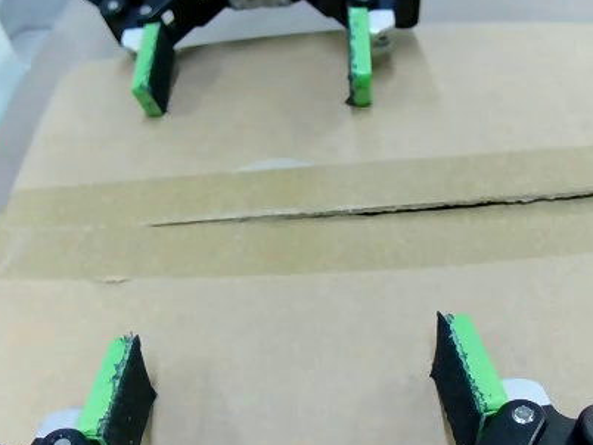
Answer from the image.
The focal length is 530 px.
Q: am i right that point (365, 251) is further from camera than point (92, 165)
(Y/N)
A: N.
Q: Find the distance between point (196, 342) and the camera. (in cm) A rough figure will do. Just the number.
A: 16
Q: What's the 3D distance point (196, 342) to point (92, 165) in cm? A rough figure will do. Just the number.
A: 10
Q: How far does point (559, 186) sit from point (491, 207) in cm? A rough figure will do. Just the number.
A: 3
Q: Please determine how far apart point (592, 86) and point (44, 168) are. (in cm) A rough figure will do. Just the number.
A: 25
